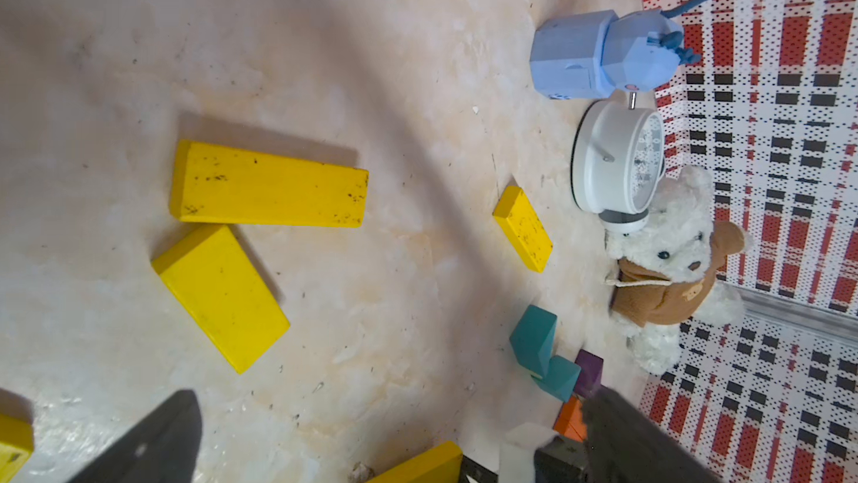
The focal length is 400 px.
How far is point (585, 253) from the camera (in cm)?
47.3
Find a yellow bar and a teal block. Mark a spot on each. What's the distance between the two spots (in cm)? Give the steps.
Yellow bar: pixel (234, 185), depth ≈ 16.5 cm
Teal block: pixel (532, 337), depth ≈ 37.1 cm
Difference across the image ≈ 23.7 cm
Depth difference = 37.1 − 16.5 = 20.6 cm
Straight-line distance = √(difference across the image² + depth difference²) = √(23.7² + 20.6²) = 31.4 cm
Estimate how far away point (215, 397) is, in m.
0.189
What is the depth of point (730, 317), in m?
0.605
